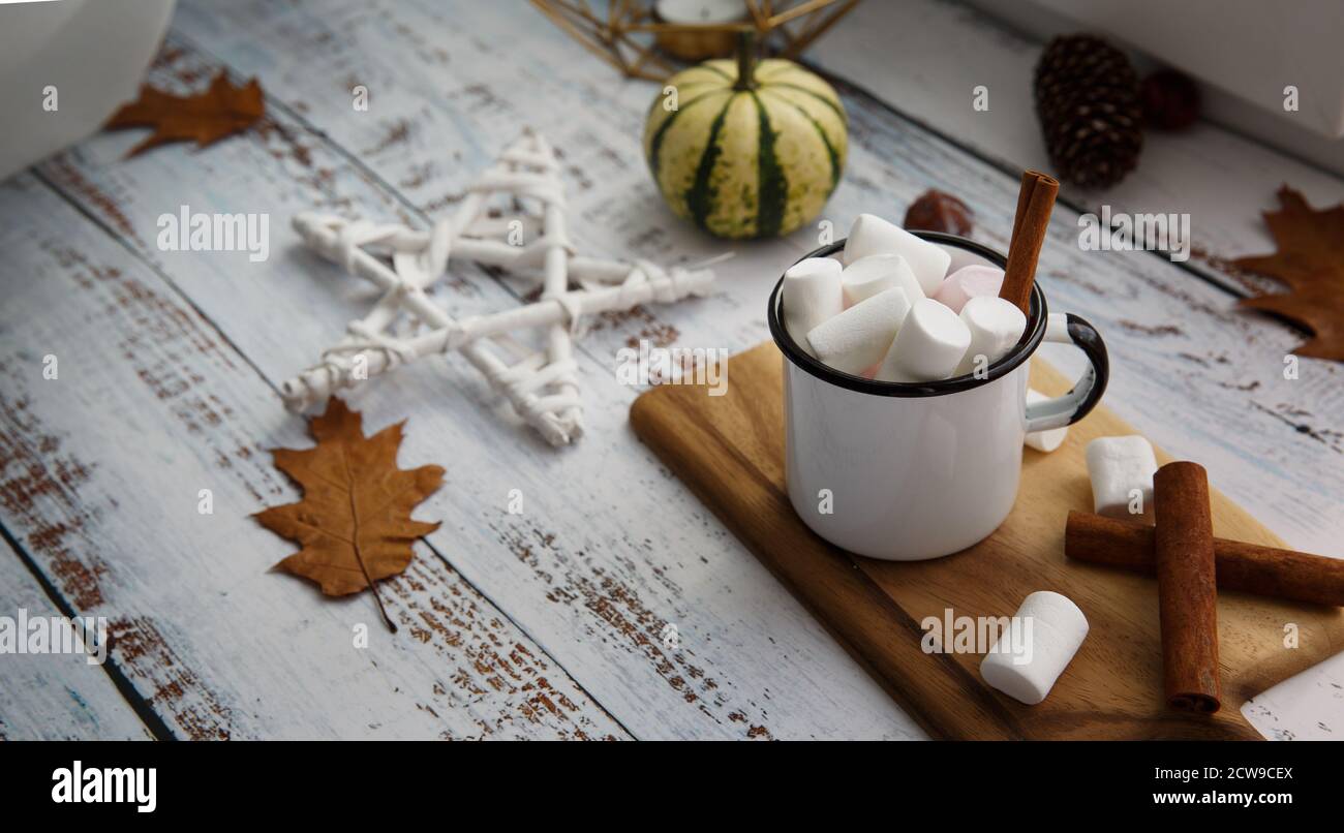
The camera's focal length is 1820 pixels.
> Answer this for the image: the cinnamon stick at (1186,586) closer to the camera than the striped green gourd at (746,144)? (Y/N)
Y.
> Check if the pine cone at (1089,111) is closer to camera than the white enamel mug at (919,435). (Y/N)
N.
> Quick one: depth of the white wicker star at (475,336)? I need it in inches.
28.2 in.
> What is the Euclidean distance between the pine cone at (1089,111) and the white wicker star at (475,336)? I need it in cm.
27.8 cm.
